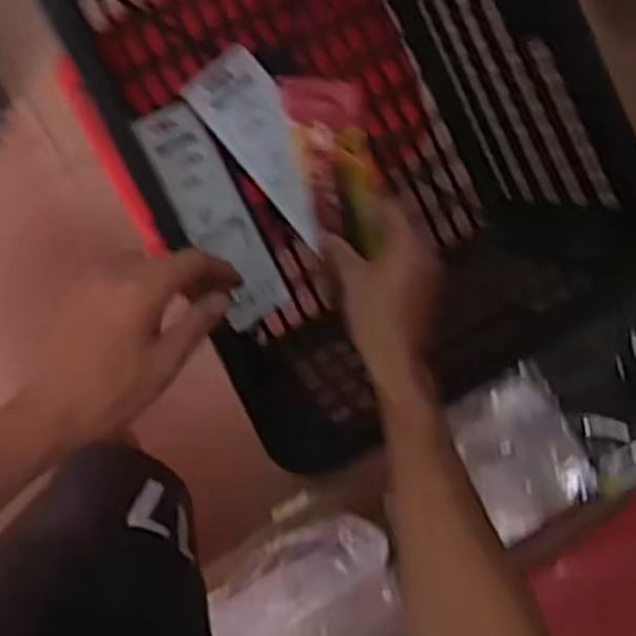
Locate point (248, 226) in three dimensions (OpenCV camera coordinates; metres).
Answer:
(-0.069, -0.091, 0.819)

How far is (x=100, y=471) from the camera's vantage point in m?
0.762

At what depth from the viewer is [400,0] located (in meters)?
0.816

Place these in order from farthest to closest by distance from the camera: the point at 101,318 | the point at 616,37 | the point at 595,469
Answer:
1. the point at 616,37
2. the point at 595,469
3. the point at 101,318

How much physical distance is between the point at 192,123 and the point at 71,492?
1.165 ft

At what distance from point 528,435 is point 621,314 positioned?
0.700ft

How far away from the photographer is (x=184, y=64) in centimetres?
78.1

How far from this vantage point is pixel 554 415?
120.7cm

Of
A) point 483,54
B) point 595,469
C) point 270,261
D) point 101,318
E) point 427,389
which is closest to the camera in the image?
point 101,318

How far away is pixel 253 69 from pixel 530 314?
1.127 ft

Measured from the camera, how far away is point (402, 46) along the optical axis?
834mm

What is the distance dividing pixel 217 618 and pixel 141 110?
0.527 m

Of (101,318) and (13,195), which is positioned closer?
(101,318)

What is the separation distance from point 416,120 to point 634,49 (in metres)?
0.860

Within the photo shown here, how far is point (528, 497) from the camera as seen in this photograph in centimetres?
113.5

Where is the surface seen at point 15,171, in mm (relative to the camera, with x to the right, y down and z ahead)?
(-461, -223, 1227)

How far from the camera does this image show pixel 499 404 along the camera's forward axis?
1187 millimetres

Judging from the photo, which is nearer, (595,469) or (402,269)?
(402,269)

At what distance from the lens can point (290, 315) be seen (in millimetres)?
853

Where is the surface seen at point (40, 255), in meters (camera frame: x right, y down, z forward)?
(-0.433, -0.097, 1.274)

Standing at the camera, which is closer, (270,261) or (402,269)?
(402,269)

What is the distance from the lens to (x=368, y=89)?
837mm

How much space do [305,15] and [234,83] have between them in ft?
0.338
